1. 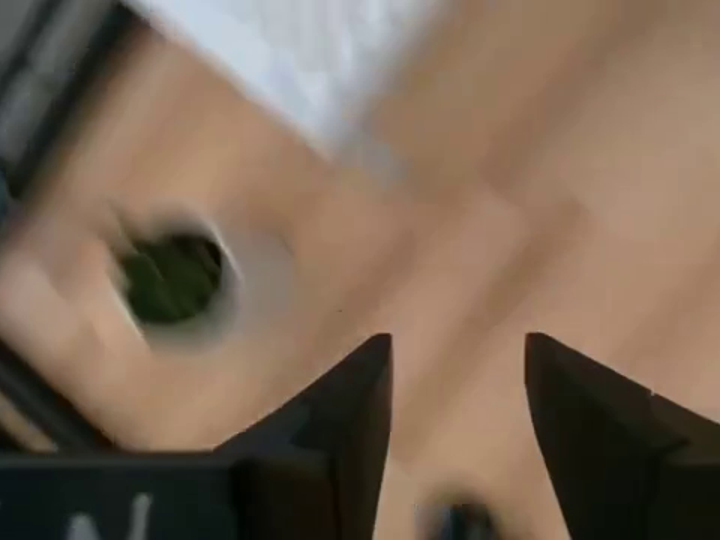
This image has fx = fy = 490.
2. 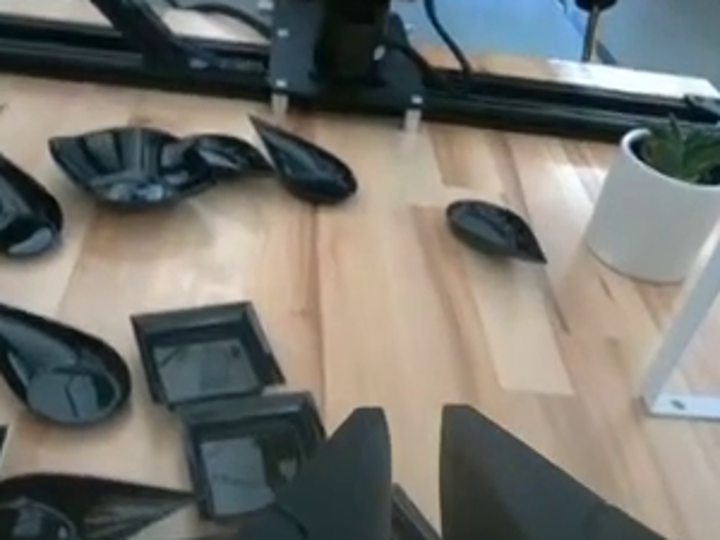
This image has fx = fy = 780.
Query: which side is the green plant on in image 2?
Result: right
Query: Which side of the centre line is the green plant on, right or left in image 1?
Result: left
